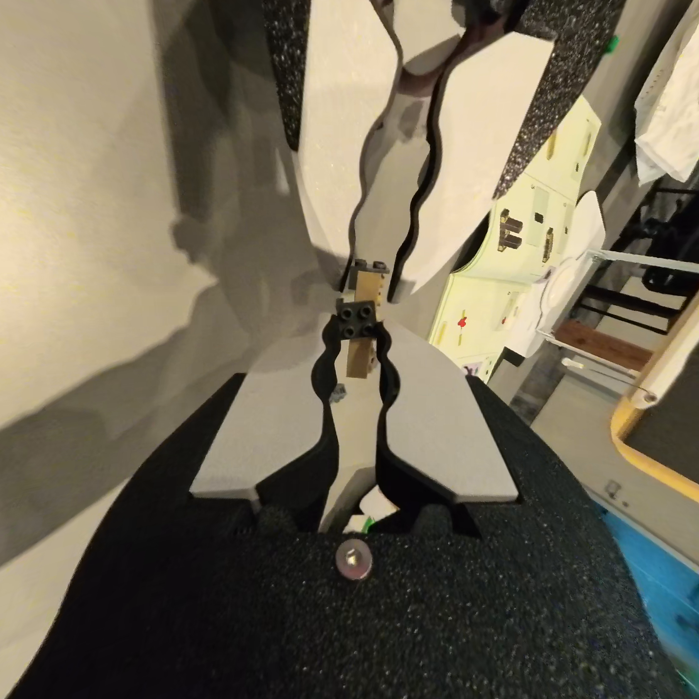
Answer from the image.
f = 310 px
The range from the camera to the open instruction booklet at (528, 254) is 32.3 centimetres.
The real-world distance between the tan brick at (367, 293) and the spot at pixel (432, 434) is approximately 7.1 centimetres.
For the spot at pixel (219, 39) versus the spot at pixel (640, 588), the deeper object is the spot at pixel (640, 588).
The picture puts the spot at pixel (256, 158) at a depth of 16.4 centimetres.
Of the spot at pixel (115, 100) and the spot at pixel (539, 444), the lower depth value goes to the spot at pixel (539, 444).
